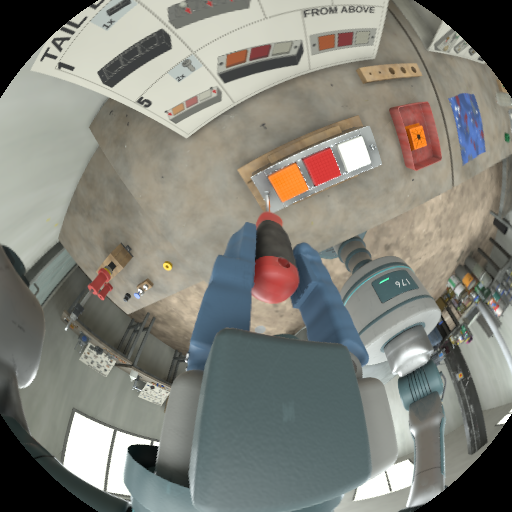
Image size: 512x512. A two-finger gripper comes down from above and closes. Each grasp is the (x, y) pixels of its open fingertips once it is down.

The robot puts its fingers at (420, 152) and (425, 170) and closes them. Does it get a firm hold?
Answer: Yes

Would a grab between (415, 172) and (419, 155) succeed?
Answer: Yes

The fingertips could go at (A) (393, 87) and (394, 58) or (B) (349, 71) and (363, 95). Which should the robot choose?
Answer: A

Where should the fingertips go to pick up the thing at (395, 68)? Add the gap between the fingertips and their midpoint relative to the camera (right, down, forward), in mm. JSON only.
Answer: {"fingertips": [[385, 61], [396, 83]], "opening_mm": 54, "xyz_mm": [273, -371, 148]}

